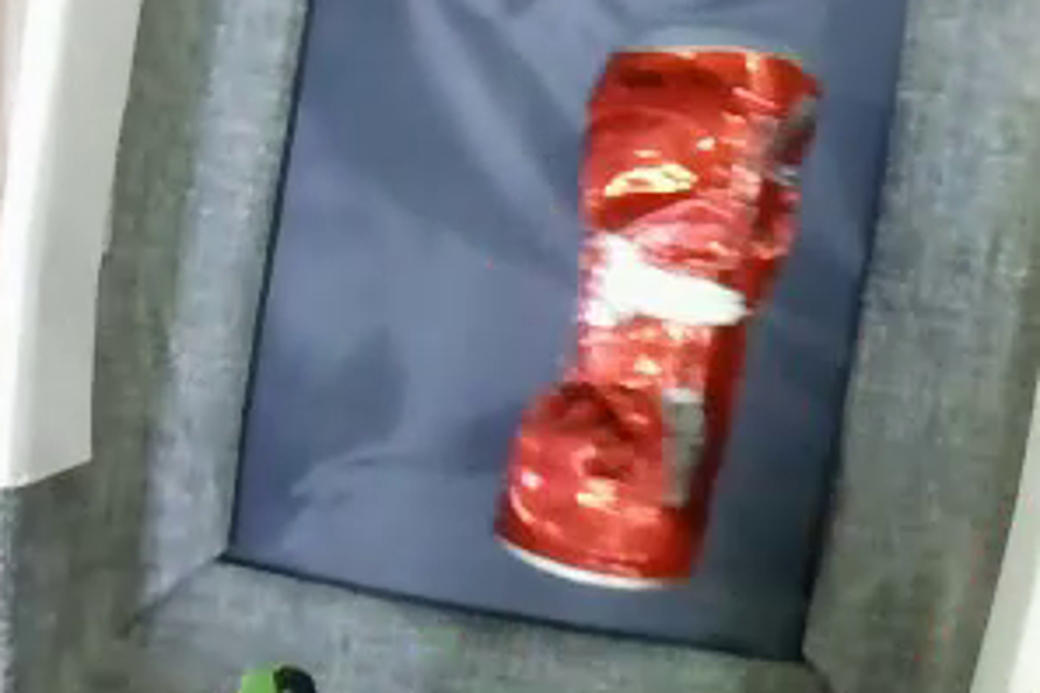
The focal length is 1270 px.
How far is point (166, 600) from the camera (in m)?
0.322
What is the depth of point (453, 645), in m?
0.325
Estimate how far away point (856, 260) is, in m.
0.323
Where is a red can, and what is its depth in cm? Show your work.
Position in the image: (698, 120)
Edges: (599, 581), (720, 41)
Span in pixels = √((720 − 599)² + (581 − 41)²) = 553 px
True span ≈ 13.3 cm
Distance = focal length × true span / span in pixels = 1270 × 13.3 / 553 = 30.5 cm
